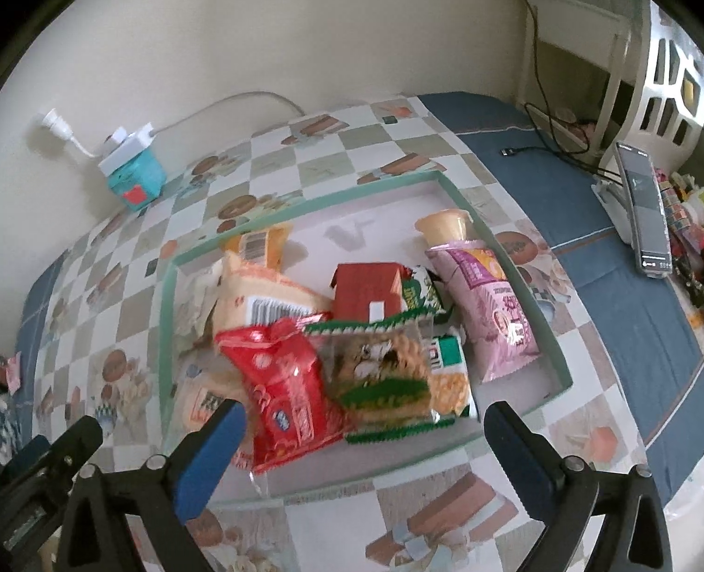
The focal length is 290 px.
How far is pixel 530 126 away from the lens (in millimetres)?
359

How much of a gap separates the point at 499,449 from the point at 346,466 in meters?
0.118

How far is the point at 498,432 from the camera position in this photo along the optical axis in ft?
0.261

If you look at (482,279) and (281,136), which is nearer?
(482,279)

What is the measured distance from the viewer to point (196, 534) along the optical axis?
137 millimetres

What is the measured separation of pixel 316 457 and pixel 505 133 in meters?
0.469

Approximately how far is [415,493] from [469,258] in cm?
15.9

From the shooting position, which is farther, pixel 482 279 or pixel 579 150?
pixel 579 150

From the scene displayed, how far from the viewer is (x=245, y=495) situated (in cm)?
15.5

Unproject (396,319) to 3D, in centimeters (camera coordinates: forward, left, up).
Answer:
(13.3, -2.1, -1.6)

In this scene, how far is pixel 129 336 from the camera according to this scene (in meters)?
0.249

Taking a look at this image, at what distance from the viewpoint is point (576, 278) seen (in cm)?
20.9

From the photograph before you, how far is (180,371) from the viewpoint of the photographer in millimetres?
209

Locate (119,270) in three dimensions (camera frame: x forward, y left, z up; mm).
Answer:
(314, 335, 34)

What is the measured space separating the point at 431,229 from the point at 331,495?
0.209 m

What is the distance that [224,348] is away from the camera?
128 millimetres

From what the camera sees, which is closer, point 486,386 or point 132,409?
point 486,386
